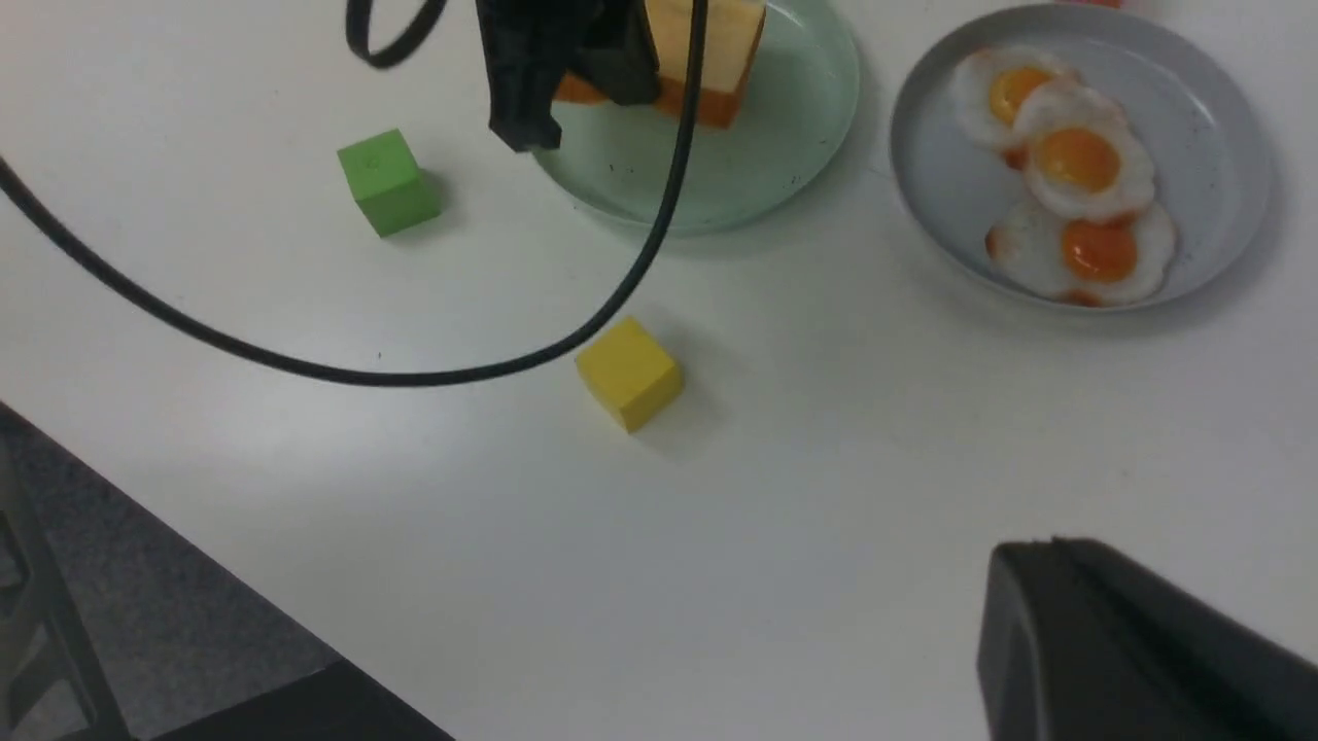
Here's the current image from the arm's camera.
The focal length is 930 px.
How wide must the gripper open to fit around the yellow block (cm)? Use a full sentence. The yellow block has a width of 5 cm.
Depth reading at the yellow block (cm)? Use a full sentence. The range from the camera to the yellow block is 43 cm.
